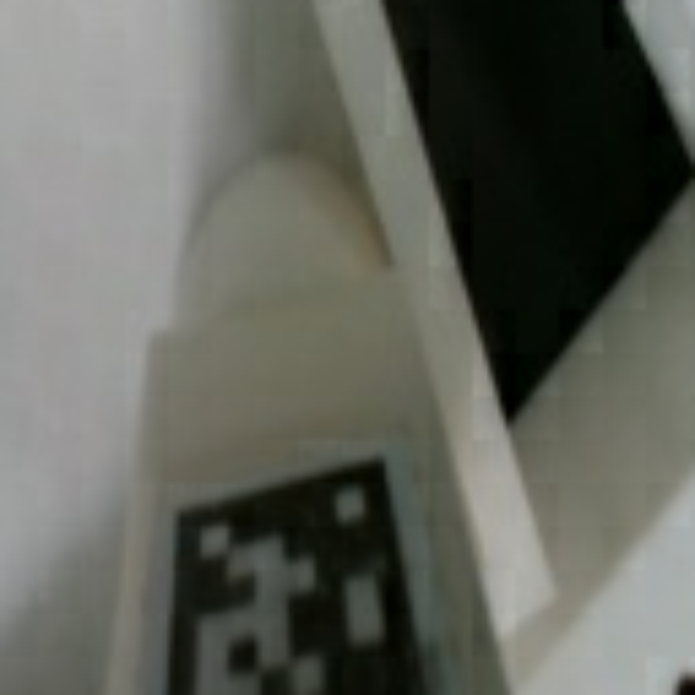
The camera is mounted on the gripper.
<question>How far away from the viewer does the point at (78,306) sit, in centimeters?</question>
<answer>roughly 12.6 cm</answer>
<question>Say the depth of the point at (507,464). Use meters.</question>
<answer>roughly 0.127 m</answer>
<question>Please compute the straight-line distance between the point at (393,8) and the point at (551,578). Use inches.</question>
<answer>roughly 2.0 in</answer>
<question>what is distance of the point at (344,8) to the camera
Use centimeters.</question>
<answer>roughly 11.3 cm</answer>
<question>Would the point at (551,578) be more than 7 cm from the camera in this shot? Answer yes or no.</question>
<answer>yes</answer>
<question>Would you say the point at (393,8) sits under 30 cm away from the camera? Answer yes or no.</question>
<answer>yes</answer>
